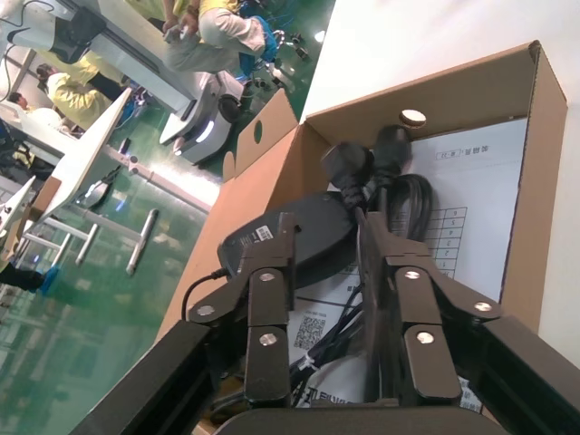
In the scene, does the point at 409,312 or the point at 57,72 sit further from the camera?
the point at 57,72

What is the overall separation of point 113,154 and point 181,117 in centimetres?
62.4

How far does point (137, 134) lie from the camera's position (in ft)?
12.14

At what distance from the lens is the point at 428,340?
0.09 m

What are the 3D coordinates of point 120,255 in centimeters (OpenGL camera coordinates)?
(-115.9, -25.8, -273.7)

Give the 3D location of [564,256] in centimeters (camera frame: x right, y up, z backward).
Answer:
(12.6, -1.8, -17.4)

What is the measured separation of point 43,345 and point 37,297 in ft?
3.50

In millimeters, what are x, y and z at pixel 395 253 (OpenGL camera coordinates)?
(36, -12, -131)

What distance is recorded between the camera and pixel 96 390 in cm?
206.1

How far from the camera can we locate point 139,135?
11.864 feet

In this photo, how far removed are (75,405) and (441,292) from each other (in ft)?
8.47

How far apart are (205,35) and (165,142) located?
666 millimetres

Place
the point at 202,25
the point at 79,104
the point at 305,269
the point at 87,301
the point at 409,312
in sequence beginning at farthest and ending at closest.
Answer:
1. the point at 79,104
2. the point at 87,301
3. the point at 202,25
4. the point at 305,269
5. the point at 409,312

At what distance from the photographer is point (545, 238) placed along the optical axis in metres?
0.18

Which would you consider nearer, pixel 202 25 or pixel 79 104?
pixel 202 25

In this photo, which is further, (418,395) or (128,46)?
(128,46)

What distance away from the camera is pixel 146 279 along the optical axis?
2.23m

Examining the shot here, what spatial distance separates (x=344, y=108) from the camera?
0.27 metres

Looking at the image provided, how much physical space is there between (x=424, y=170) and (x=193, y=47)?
1.95 m

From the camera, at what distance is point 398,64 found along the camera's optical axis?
1.101ft

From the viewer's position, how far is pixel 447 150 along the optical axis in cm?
25.1

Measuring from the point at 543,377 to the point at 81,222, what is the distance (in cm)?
401.5

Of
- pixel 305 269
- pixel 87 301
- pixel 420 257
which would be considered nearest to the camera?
pixel 420 257
